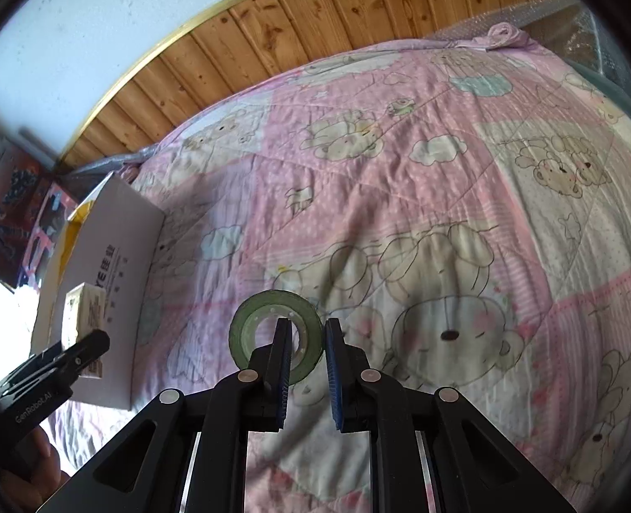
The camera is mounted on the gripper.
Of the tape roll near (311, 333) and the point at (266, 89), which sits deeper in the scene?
The point at (266, 89).
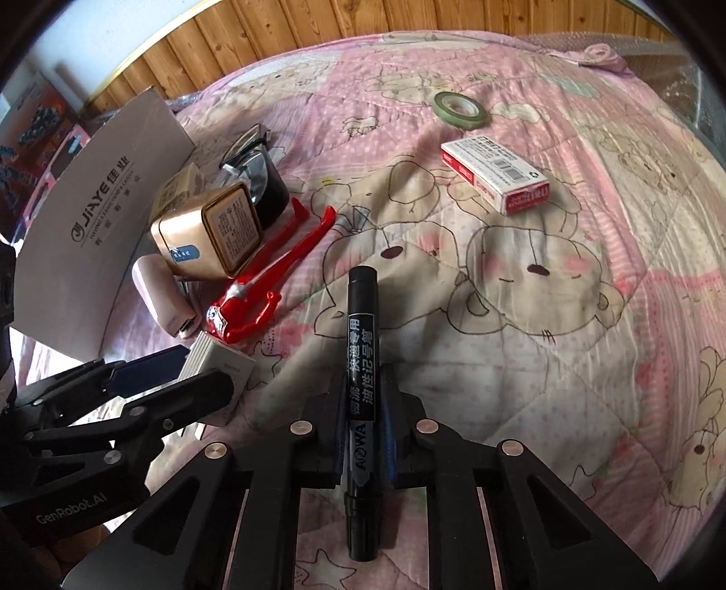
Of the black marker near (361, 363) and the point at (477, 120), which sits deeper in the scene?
The point at (477, 120).
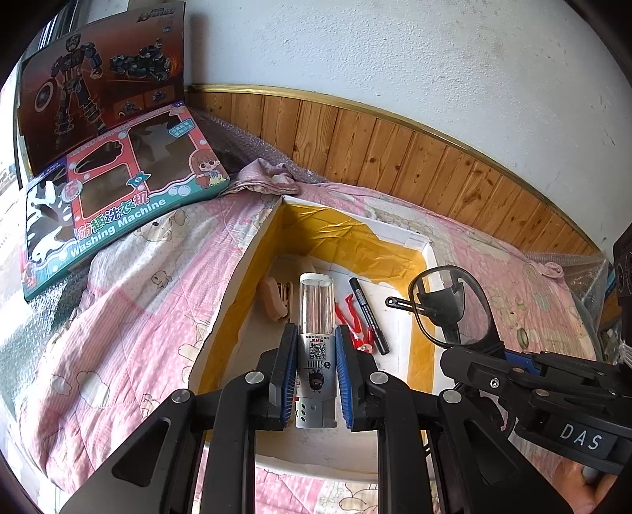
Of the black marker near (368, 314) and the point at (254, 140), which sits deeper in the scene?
The point at (254, 140).
